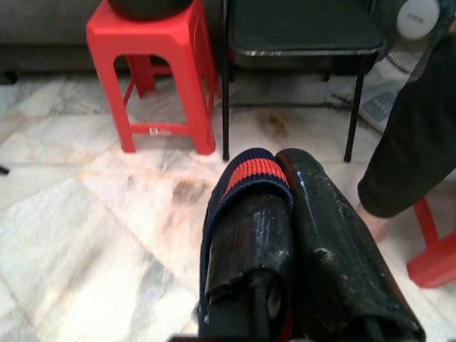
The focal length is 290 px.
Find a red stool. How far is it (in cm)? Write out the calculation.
Location: (440, 272)
Edges: (431, 215), (431, 287)
Apparent size = 287 - 215 = 72 px
Physical size ≈ 18.3 cm
Depth = focal length * physical size / apparent size = 290 * 18.3 / 72 = 73.7 cm
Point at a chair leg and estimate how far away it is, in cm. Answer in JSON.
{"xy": [360, 80], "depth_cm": 84.4}
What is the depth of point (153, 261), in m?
0.813
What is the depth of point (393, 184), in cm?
55.9
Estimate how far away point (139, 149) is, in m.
1.047
